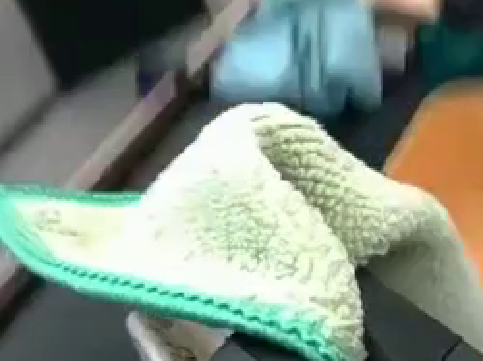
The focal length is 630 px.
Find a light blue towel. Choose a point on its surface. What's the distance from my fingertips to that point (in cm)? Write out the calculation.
Where the fingertips would meet: at (326, 287), depth ≈ 11.0 cm
Light blue towel: at (298, 58), depth ≈ 63.9 cm
Ahead = object depth − fingertip depth = 63.9 − 11.0 = 52.9 cm
Right of the fingertips ≈ 2.1 cm
Down from the fingertips ≈ -14.1 cm
Total distance = √(ahead² + right² + down²) = √(52.9² + 2.1² + (-14.1)²) = 54.8 cm
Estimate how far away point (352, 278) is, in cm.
9.5
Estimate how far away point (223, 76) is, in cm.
68.8
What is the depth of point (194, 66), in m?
0.709
